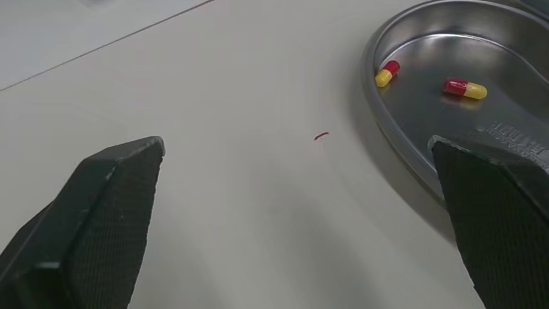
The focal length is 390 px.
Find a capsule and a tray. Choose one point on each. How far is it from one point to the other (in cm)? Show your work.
Capsule: at (456, 87), depth ≈ 20.3 cm
Tray: at (494, 45), depth ≈ 22.0 cm
Offset in the image plane ≈ 4.0 cm
Depth offset = 22.0 - 20.3 = 1.7 cm
Distance = sqrt(offset in the image plane^2 + depth offset^2) = sqrt(4.0^2 + 1.7^2) = 4.3 cm
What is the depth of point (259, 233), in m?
0.164
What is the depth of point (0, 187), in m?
0.193
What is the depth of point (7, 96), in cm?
23.5
